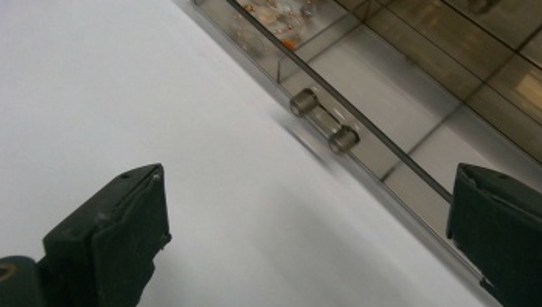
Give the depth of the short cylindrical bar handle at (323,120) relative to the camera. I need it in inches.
6.0 in.
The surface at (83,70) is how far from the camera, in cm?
17.8 cm.
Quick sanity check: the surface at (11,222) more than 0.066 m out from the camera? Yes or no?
Yes.
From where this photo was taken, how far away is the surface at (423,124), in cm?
16.9 cm.
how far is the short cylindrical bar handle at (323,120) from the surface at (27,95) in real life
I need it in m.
0.148 m.
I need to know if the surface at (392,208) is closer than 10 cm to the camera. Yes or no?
No.
